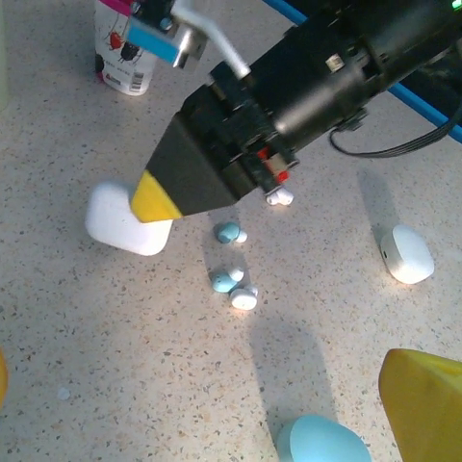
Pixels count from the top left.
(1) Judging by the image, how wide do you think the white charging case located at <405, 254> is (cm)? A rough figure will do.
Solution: 4
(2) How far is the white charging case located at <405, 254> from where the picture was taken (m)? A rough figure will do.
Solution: 0.36
